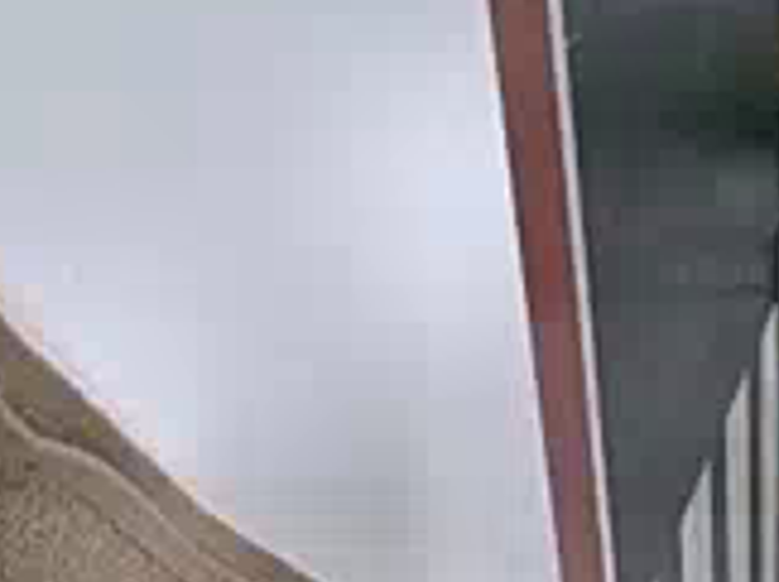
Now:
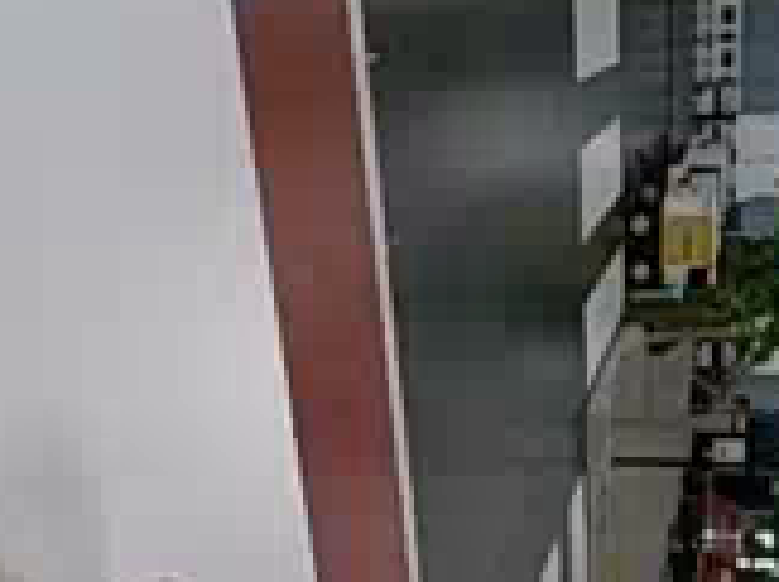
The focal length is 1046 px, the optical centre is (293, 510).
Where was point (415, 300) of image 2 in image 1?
[598, 106]
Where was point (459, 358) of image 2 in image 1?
[644, 172]
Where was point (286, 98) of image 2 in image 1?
out of view
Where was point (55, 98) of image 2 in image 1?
out of view
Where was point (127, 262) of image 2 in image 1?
out of view
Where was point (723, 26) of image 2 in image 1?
out of view
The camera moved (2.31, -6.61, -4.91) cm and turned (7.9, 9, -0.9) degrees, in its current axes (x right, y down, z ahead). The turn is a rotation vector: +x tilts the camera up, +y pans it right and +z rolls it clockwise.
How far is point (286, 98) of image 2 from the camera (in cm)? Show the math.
Same point in image 1: out of view, so can't triangulate
Estimated depth ~ 240.5 cm
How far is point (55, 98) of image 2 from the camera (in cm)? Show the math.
Same point in image 1: out of view, so can't triangulate
Estimated depth ~ 33.6 cm
